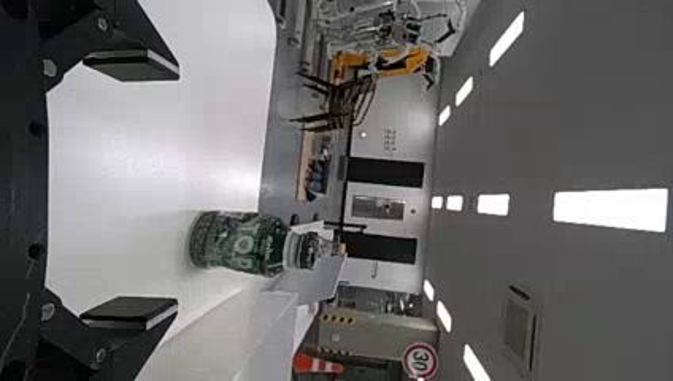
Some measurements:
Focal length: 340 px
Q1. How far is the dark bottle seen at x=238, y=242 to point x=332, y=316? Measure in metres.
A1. It comes to 8.23 meters.

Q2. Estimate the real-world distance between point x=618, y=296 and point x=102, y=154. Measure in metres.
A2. Approximately 3.06 meters.

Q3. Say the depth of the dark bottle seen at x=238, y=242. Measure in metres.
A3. 0.35 meters from the camera.

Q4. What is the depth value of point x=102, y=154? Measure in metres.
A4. The depth is 0.24 meters.

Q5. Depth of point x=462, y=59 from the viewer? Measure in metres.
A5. Estimated at 7.94 meters.

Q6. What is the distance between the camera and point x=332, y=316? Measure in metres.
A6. I'd estimate 8.04 meters.

